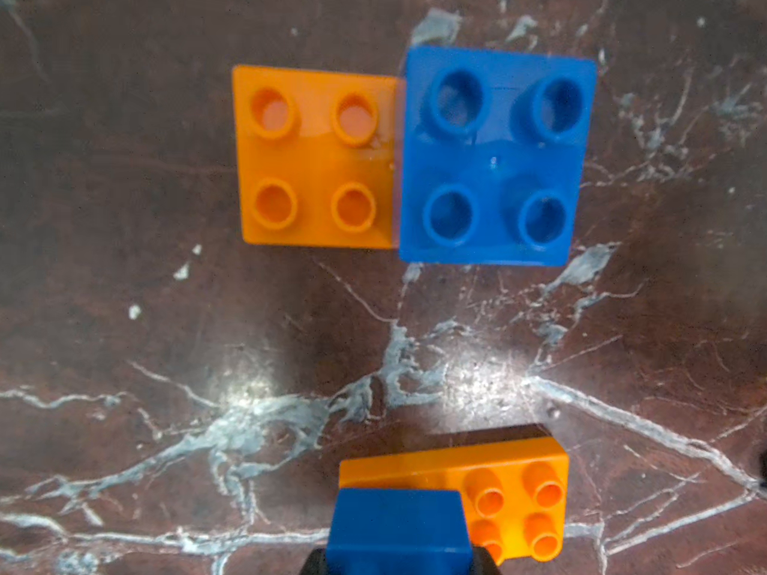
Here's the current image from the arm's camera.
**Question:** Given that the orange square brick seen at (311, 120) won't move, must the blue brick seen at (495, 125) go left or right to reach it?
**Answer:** left

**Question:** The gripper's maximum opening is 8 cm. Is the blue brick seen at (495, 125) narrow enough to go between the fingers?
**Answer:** yep

